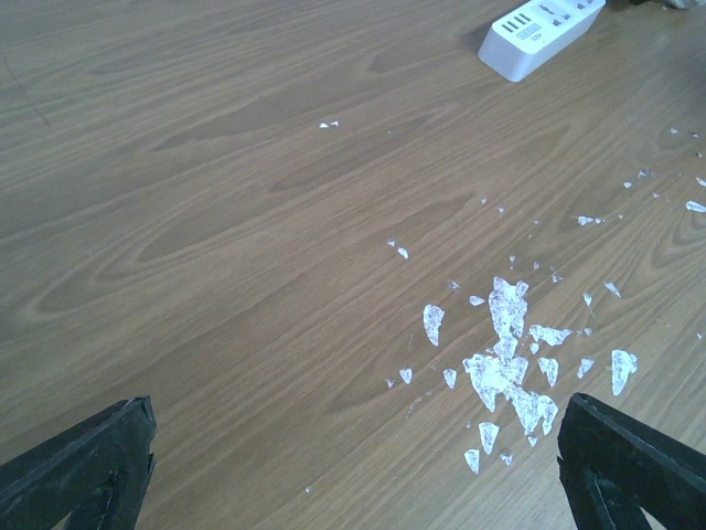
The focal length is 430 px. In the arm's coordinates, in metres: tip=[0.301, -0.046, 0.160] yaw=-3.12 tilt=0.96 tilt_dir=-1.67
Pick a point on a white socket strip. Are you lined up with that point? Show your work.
White socket strip: pixel (541, 28)
Spot straight below the gripper: (310, 474)
Offset right in the image ≈ 0.199 m
Offset up in the image ≈ 0.373 m
Image right, in the arm's axes = (cos(yaw), sin(yaw)) = (cos(-3.12), sin(-3.12)) = (-1.000, -0.022)
Image up, in the arm's axes = (-sin(yaw), cos(yaw)) = (0.022, -1.000)
Move = offset right × image right + offset up × image up = 0.199 × (-1.000, -0.022) + 0.373 × (0.022, -1.000) = (-0.191, -0.377) m
Goal = tip + move = (0.301, -0.046) + (-0.191, -0.377) = (0.110, -0.423) m
Distance to move = √((-0.191)² + (-0.377)²) = 0.423 m
Lined up (within 0.02 m)? 0.423 ≥ 0.02, so no
